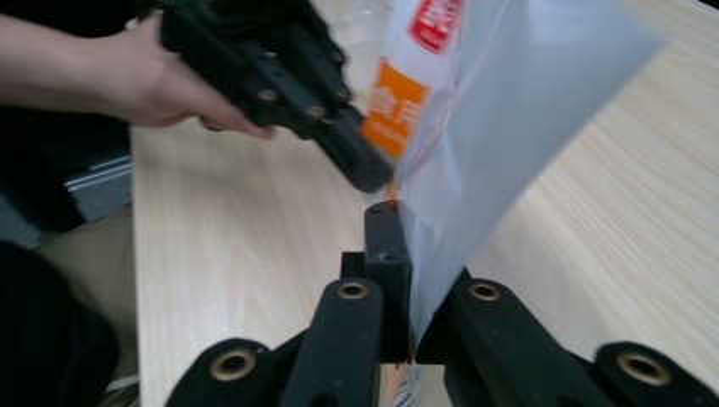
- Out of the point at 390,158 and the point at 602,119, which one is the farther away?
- The point at 602,119
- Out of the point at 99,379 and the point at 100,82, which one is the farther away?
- The point at 99,379
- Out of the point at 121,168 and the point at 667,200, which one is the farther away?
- The point at 121,168
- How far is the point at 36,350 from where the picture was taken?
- 27.0 cm
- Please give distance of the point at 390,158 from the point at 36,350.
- 30.0 cm
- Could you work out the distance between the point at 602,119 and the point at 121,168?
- 133.6 cm
